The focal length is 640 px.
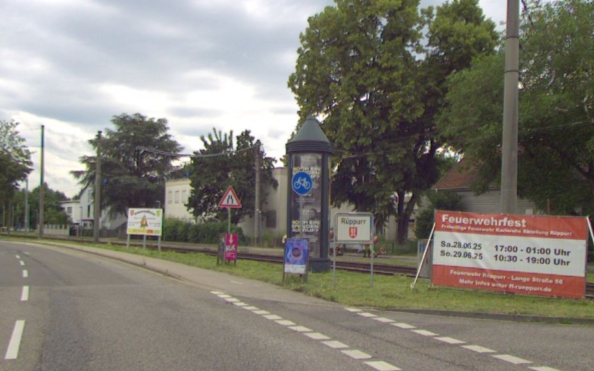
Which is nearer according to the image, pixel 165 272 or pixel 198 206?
pixel 165 272

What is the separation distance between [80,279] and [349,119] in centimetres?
3440

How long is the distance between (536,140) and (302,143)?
74.3 feet

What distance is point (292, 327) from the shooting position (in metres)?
9.45

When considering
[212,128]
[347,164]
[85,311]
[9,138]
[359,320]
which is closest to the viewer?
[359,320]

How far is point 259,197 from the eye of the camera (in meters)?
58.7

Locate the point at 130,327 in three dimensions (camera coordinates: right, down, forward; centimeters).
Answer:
(-246, 203, 939)

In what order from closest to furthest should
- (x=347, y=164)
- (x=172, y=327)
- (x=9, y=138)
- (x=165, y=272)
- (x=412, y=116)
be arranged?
(x=172, y=327)
(x=165, y=272)
(x=412, y=116)
(x=347, y=164)
(x=9, y=138)

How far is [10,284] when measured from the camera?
52.0 ft

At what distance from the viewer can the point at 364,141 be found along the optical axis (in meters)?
48.9

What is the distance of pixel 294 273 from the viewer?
18.3 m

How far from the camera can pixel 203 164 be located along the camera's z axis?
66.5m

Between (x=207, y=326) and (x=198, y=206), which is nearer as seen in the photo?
(x=207, y=326)

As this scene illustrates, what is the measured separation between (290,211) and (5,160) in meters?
58.4

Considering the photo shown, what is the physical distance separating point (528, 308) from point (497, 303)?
0.78m

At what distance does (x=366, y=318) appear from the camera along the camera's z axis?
10.6 meters

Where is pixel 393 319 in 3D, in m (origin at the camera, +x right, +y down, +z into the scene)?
(1.59, 2.14, 10.54)

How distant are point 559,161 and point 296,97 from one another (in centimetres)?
2673

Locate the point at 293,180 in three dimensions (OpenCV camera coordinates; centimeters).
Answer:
(-9, -11, 1666)

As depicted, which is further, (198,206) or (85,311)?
(198,206)

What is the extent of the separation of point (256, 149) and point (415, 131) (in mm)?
14198

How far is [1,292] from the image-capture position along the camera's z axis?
45.9 feet

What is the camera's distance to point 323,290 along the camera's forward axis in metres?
14.3
